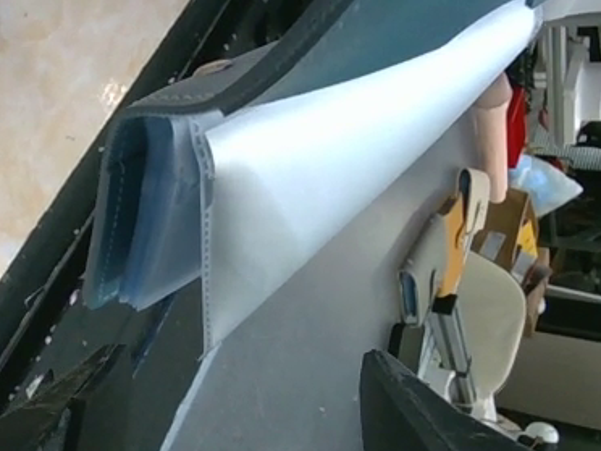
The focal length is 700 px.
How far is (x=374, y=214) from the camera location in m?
0.65

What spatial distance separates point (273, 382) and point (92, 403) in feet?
1.35

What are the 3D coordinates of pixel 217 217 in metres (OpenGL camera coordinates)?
(-0.014, 0.001, -0.115)

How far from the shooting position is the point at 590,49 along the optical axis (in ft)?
4.77

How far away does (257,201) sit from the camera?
119 mm

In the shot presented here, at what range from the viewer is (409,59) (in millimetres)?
126

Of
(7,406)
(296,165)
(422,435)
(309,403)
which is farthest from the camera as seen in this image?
(309,403)

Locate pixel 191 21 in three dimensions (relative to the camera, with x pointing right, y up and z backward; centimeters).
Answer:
(-6.1, 11.2, -39.0)

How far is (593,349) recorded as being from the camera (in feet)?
14.70

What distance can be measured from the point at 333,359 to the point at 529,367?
4391mm

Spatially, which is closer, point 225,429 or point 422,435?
point 422,435

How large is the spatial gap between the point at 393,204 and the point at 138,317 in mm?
379

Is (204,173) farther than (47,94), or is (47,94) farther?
(47,94)

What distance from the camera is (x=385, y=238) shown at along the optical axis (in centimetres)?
68.7

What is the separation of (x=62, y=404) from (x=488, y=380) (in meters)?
1.41

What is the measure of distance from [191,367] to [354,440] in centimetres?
31.9

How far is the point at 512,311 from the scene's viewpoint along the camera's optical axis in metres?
1.51

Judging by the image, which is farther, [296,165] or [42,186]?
[42,186]

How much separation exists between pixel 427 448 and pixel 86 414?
5.0cm

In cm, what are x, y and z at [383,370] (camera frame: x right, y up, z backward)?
(1.5, -2.7, -12.9)

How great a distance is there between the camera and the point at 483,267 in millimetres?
1571

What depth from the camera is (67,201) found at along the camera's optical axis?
1.038 feet

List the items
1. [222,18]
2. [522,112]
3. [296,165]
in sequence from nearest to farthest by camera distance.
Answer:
[296,165] < [222,18] < [522,112]
